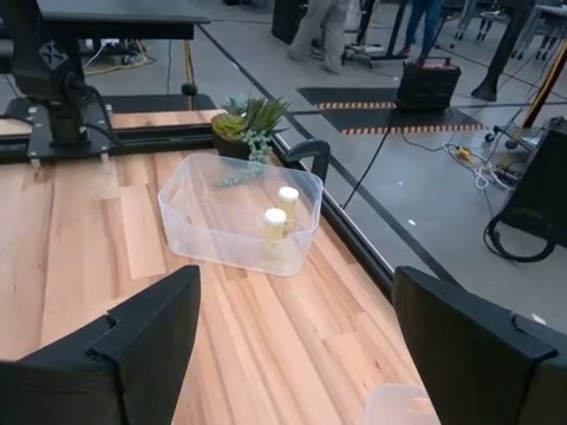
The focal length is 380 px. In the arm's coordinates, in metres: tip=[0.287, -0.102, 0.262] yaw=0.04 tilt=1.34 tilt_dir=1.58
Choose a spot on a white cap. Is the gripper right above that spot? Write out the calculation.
White cap: pixel (287, 193)
Going straight down, the gripper lands: below the image
Error right in the image ≈ 0.039 m
Error up in the image ≈ 0.373 m
Image right, in the arm's axes = (cos(yaw), sin(yaw)) = (cos(0.04), sin(0.04)) = (0.999, 0.040)
Image up, in the arm's axes = (-sin(yaw), cos(yaw)) = (-0.040, 0.999)
Move = error right × image right + error up × image up = 0.039 × (0.999, 0.040) + 0.373 × (-0.040, 0.999) = (0.024, 0.374) m
New position = tip + move = (0.287, -0.102) + (0.024, 0.374) = (0.311, 0.272) m
Length of the move = √(0.024² + 0.374²) = 0.375 m
Lined up (within 0.02 m)? 0.375 ≥ 0.02, so no
